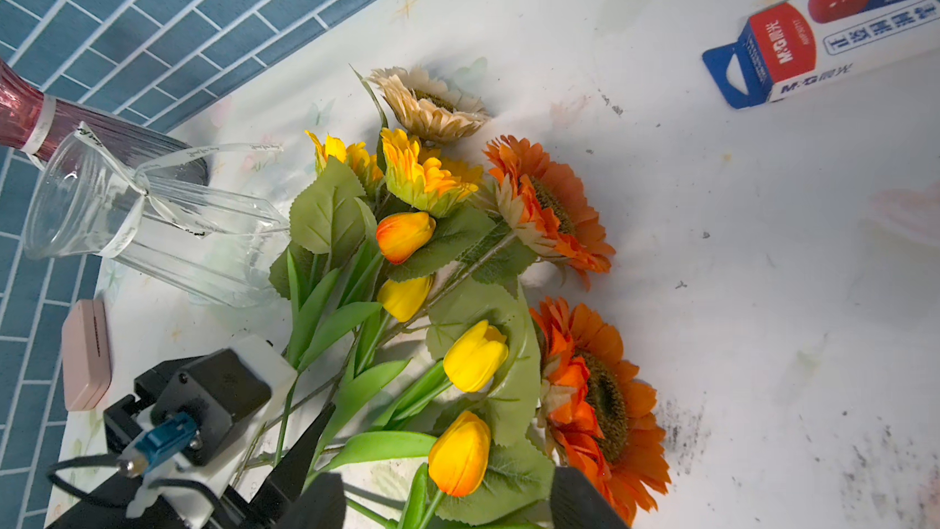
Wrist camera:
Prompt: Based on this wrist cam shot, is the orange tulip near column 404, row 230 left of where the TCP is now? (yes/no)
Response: yes

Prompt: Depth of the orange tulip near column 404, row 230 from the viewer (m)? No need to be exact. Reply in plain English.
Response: Along the camera's viewing axis, the orange tulip near column 404, row 230 is 0.27 meters out.

